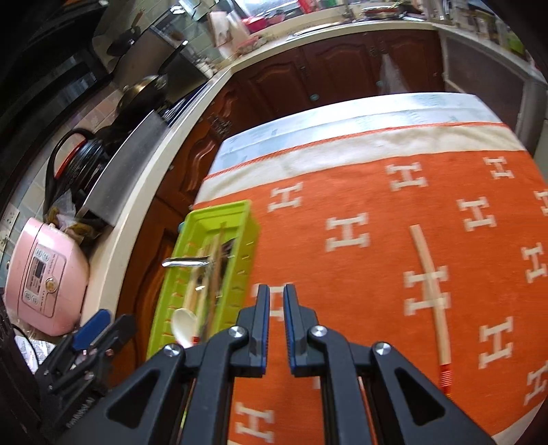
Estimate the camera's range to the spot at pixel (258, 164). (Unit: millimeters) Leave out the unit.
368
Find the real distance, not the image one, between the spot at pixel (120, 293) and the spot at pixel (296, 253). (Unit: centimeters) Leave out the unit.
33.2
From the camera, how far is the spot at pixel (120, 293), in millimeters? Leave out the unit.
305
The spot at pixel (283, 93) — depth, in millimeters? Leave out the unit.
891
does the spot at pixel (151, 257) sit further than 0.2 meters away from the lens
Yes.
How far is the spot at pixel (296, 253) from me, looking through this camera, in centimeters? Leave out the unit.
24.8
